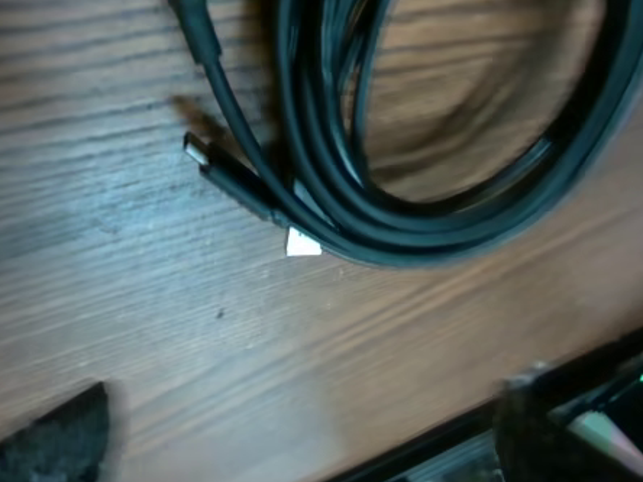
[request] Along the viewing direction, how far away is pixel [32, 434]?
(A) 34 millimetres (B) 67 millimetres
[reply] B
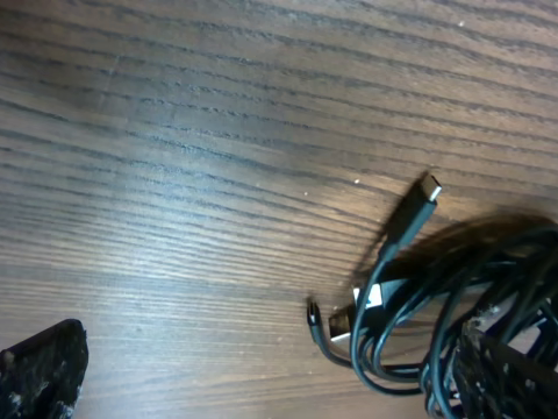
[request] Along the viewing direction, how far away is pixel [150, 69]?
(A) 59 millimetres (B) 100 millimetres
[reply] B
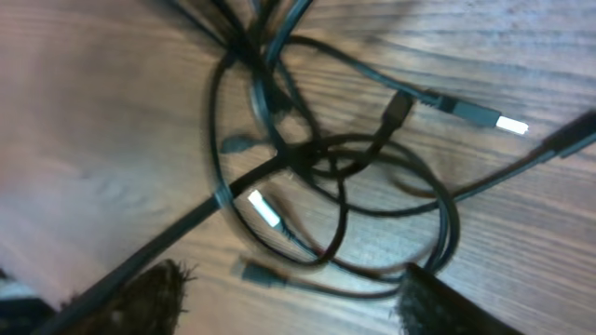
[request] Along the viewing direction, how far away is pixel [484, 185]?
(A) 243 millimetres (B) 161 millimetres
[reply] B
